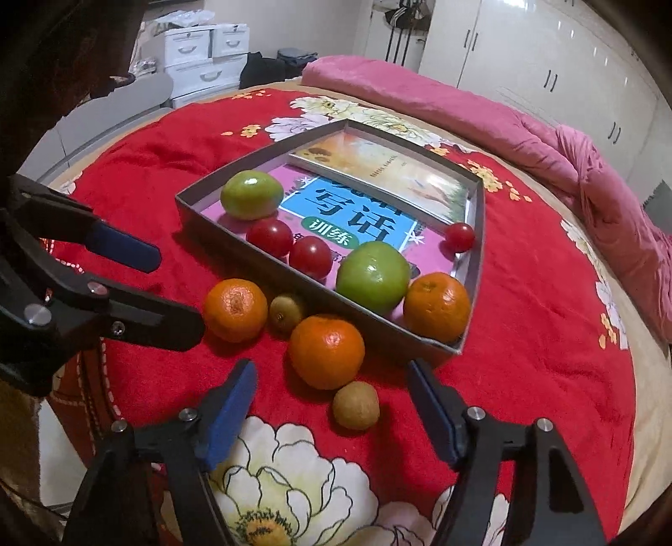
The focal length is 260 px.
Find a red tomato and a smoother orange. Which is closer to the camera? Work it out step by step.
Red tomato: at (311, 255), depth ~ 15.8 cm
Smoother orange: at (325, 349), depth ~ 12.5 cm
Comparison: 12.5 < 15.8
Answer: smoother orange
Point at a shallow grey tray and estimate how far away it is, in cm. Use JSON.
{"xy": [390, 338], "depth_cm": 13.6}
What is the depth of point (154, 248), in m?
0.134
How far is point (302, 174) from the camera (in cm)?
25.7
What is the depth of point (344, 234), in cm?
20.8
